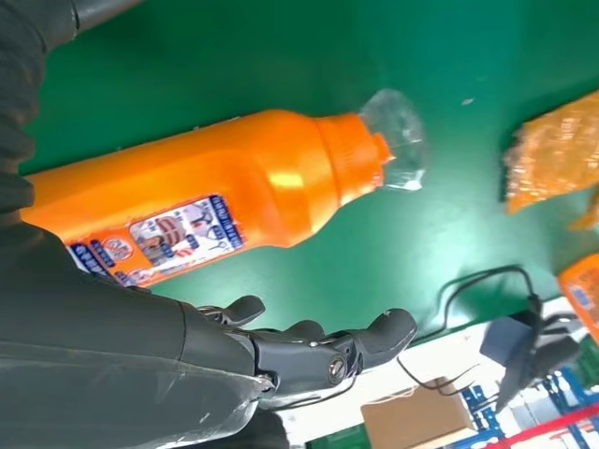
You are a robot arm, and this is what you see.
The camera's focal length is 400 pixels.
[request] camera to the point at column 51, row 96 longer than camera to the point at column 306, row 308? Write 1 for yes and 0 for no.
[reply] 0
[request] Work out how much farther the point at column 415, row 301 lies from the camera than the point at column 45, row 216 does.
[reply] ~31 cm
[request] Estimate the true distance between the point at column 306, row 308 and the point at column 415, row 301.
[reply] ~15 cm
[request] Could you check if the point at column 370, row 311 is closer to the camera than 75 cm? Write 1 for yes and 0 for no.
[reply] 1
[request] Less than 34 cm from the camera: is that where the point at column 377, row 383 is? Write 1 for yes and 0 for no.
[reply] 0
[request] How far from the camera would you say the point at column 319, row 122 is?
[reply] ~22 cm
